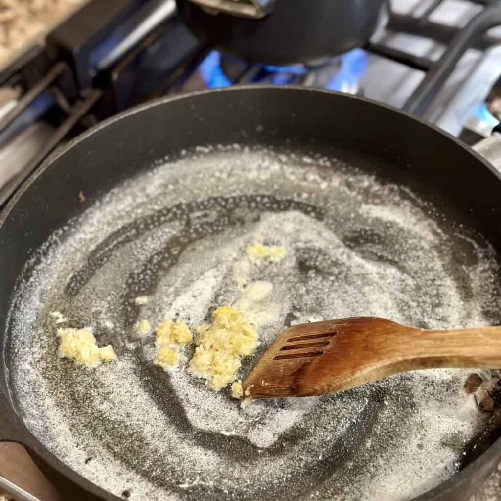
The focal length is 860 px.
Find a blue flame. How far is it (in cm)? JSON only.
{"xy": [289, 72], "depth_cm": 64.3}
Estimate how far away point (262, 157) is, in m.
0.616
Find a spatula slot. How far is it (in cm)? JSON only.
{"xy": [312, 336], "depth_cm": 48.6}
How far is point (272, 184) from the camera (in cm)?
60.3
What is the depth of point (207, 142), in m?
0.611
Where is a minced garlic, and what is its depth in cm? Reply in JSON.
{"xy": [222, 347], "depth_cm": 50.6}
